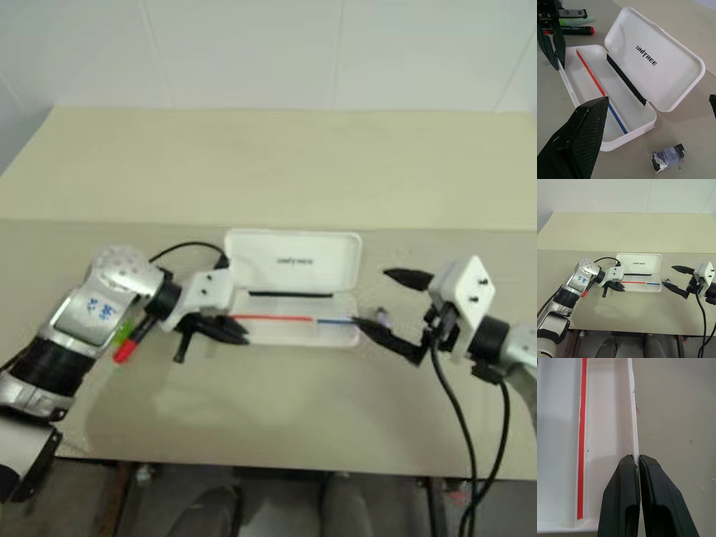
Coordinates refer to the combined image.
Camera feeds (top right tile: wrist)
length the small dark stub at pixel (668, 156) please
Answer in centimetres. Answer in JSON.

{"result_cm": 4.3}

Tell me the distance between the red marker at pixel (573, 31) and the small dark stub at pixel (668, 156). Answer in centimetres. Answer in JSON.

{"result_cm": 33.2}

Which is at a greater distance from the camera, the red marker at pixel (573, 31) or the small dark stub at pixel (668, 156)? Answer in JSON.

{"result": "red marker"}

